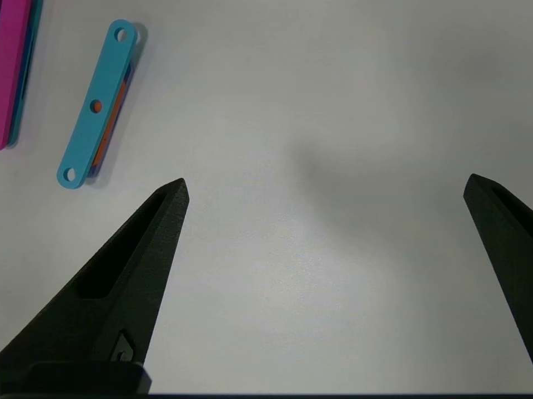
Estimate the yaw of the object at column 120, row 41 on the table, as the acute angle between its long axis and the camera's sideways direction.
67°
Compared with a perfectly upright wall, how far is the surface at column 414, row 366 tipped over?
90°
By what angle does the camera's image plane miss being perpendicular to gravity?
15°
